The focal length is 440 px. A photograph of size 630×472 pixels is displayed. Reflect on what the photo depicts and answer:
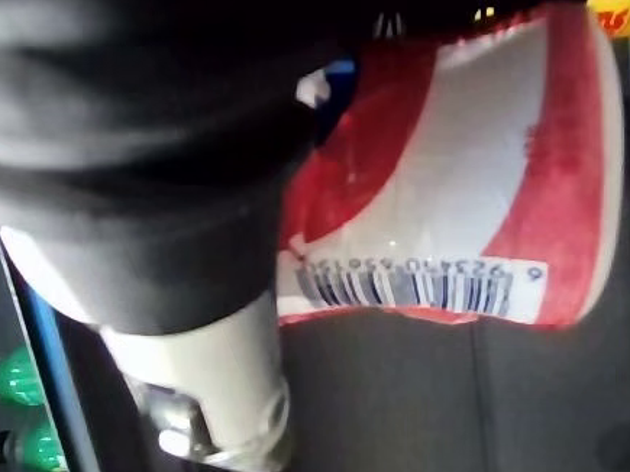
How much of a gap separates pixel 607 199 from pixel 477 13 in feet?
0.14

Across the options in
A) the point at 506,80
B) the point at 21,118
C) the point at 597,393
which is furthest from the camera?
the point at 597,393

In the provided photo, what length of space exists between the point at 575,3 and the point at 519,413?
22.81 inches

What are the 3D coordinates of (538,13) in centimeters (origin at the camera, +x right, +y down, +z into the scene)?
(4.0, -3.9, 7.4)

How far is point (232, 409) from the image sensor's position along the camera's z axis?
0.08 meters

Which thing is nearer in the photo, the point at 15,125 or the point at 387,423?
the point at 15,125

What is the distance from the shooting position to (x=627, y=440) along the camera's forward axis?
53.4 centimetres

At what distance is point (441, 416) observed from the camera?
21.89 inches

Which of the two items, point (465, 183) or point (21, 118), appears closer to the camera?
point (21, 118)

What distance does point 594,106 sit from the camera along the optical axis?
7.2 cm

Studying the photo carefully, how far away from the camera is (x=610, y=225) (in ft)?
0.25

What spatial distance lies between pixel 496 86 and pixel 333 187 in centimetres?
3.5

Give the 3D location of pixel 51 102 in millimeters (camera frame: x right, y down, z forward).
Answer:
(-28, -14, 48)

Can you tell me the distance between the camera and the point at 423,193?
3.13 inches

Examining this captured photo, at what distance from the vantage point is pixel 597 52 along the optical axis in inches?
2.79

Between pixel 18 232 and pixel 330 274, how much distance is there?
5.2cm

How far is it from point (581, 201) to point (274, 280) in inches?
2.20

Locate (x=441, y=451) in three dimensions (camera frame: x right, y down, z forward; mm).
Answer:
(164, 278, 565)

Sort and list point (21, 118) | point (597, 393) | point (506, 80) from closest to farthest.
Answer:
point (21, 118), point (506, 80), point (597, 393)

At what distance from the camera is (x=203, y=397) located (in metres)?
0.08

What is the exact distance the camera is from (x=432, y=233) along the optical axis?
81 millimetres

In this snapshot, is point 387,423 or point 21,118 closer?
point 21,118
